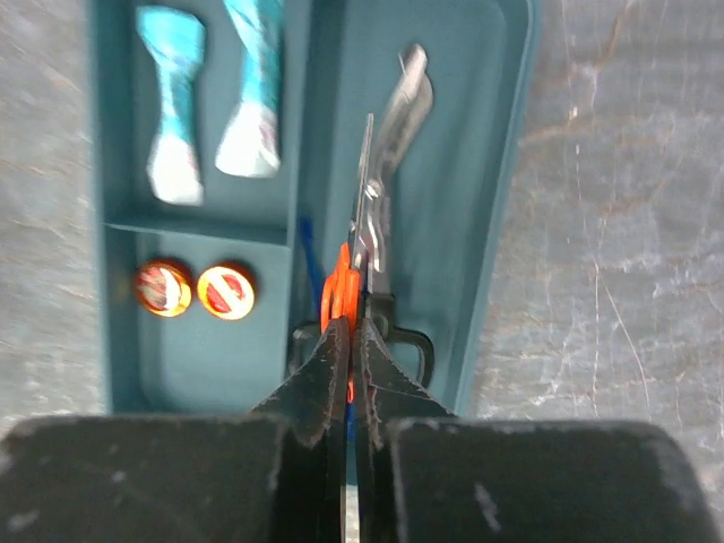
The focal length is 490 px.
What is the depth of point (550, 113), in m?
0.19
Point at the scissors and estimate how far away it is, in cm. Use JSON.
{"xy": [407, 113], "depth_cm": 19.4}
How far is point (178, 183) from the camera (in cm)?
20.3
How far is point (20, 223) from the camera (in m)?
0.22
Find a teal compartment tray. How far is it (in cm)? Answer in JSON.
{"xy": [191, 362], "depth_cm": 23.5}
